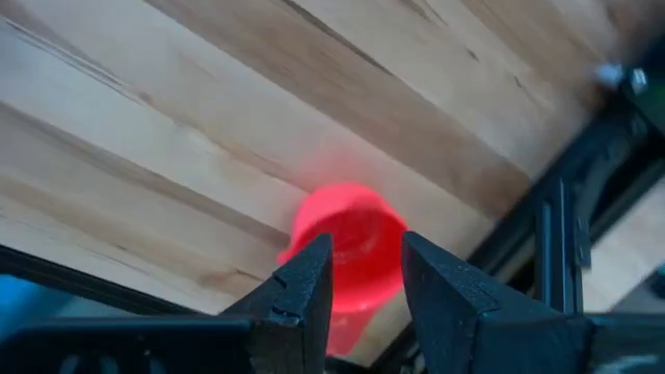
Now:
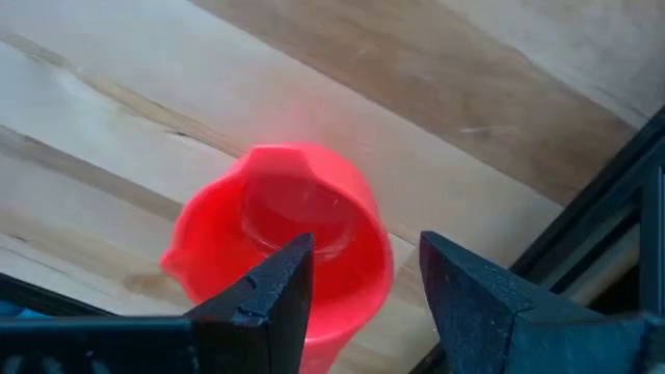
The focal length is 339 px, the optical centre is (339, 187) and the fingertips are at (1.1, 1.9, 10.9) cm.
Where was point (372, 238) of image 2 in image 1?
[393, 236]
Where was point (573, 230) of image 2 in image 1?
[499, 237]
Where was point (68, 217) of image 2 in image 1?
[167, 231]
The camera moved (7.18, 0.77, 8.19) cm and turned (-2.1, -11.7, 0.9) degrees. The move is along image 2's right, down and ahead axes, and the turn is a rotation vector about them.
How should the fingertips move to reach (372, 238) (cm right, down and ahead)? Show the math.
Match in image 1: (393, 236)
Lens distortion: small
With the camera's turn undone = (393, 236) rotated by (2.1, 11.7, -0.9) degrees = (468, 224)
Shift in x = 468 - 372 = 96 px
Pixels from centre = 468 - 339 = 129 px
Depth = (focal length · move right - pixels from centre · move ahead) / shift = (339 · 7.18 - 129 · 8.19) / 96 = (2434.02 - 1056.51) / 96 = 1377.51 / 96 = 14.3 cm
Right of the camera = (x - centre x) · depth / focal length = (372 - 339) · 14.3 / 339 = 1.4 cm
Down from the camera = (y - centre y) · depth / focal length = (238 - 187) · 14.3 / 339 = 2.2 cm
Offset = (right, down, depth) - fingertips = (1.4, 2.2, 14.3) - (1.1, 1.9, 10.9) = (0.3, 0.3, 3.4) cm
Is that point where the fingertips would close? no
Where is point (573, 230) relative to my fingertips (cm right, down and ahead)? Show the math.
Match in image 1: (499, 237)
Lens distortion: small
With the camera's turn undone = (499, 237) rotated by (2.1, 11.7, -0.9) degrees = (594, 227)
Shift in x = 594 - 573 = 21 px
Pixels from centre = 594 - 339 = 255 px
Depth = (focal length · move right - pixels from centre · move ahead) / shift = (339 · 7.18 - 255 · 8.19) / 21 = (2434.02 - 2088.45) / 21 = 345.57 / 21 = 16.5 cm
Right of the camera = (x - centre x) · depth / focal length = (573 - 339) · 16.5 / 339 = 11.4 cm
Down from the camera = (y - centre y) · depth / focal length = (230 - 187) · 16.5 / 339 = 2.1 cm
Offset = (right, down, depth) - fingertips = (11.4, 2.1, 16.5) - (1.1, 1.9, 10.9) = (10.3, 0.2, 5.6) cm
Is that point where the fingertips would close? no
